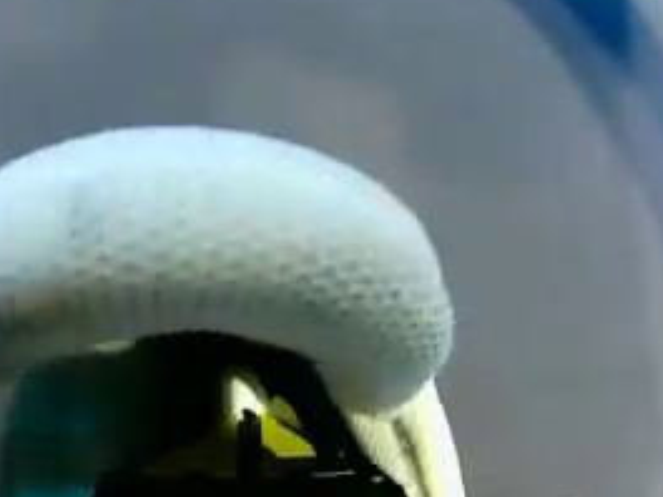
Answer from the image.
If you stretched a string from the padded heel collar at 169,259 straight to the surface at 267,299, how long would it be? Answer in cm. Answer in JSON.
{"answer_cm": 1.3}
From the camera, how far is the padded heel collar at 169,259? Answer in cm. Answer in JSON.
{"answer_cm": 5.6}
Give the depth of the surface at 508,272 relative to the camera. Answer in cm. Answer in JSON.
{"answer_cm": 18.1}
Judging by depth only, is the surface at 222,58 nearer to the viewer than the surface at 591,254? Answer in JSON.
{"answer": true}
